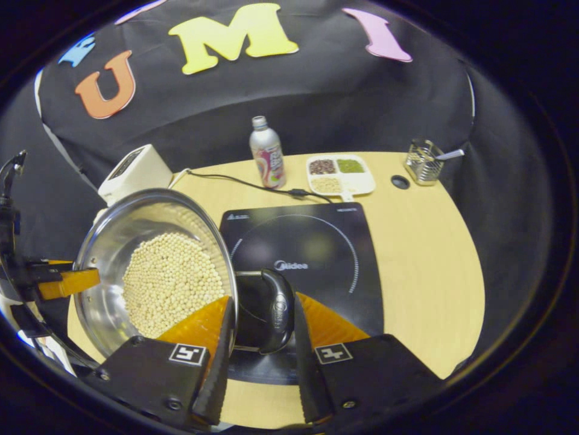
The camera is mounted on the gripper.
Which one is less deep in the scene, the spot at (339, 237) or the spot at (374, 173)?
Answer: The spot at (339, 237) is the nearer one.
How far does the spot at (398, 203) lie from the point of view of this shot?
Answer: Looks like 0.394 m.
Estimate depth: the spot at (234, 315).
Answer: Somewhere near 0.117 m.
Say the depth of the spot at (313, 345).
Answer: The spot at (313, 345) sits about 0.077 m away.
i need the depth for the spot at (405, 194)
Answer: 0.409 m.
